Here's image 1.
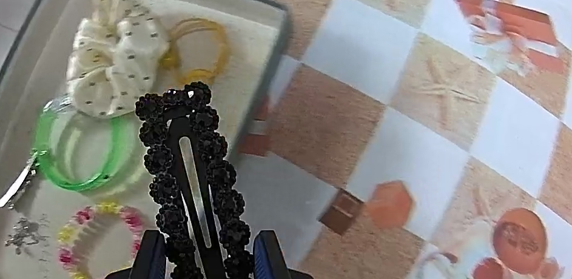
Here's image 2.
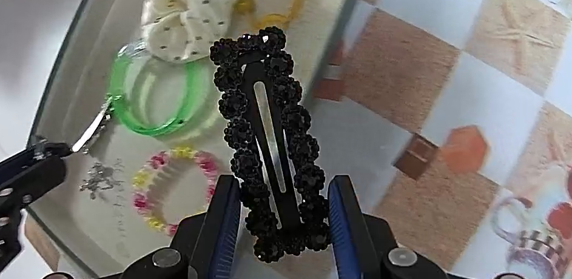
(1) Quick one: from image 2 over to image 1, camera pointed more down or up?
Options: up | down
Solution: up
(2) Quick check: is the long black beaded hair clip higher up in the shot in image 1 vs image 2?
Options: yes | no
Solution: no
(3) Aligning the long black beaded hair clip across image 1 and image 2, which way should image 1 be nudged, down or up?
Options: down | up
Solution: up
